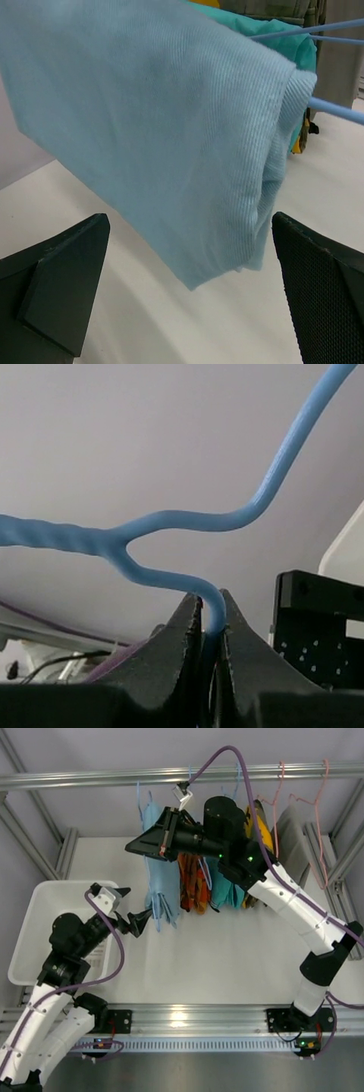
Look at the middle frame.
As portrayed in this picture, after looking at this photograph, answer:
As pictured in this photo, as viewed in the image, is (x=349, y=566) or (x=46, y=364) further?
(x=349, y=566)

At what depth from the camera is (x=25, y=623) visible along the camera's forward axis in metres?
0.757

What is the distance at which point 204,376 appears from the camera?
54.8 centimetres

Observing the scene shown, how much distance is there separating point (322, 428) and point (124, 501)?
11.60 inches

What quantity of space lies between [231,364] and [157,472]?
176 millimetres

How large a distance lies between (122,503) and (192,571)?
16.7 centimetres

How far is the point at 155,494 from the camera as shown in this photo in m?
0.649

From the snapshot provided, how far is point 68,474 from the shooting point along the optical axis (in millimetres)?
624

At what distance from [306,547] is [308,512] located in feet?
0.222

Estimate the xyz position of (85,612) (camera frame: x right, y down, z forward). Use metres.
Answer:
(-0.162, 0.112, 0.781)

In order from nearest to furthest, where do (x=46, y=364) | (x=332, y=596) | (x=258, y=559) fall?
(x=332, y=596) < (x=46, y=364) < (x=258, y=559)

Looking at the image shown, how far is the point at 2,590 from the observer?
2.435 feet

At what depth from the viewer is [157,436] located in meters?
0.596

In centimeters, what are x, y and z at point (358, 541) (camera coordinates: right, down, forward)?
(24.2, -0.6, 59.8)

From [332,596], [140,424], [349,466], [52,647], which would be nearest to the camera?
[332,596]

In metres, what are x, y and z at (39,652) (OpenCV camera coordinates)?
(-0.250, 0.188, 0.820)

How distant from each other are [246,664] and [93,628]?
0.749m

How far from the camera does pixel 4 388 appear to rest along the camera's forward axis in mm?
551

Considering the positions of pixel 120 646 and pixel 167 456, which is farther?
pixel 120 646

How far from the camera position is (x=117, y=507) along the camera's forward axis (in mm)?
659

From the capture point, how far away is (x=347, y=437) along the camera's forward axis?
0.607 m

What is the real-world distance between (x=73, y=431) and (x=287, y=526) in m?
0.342

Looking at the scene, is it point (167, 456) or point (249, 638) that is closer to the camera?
point (249, 638)
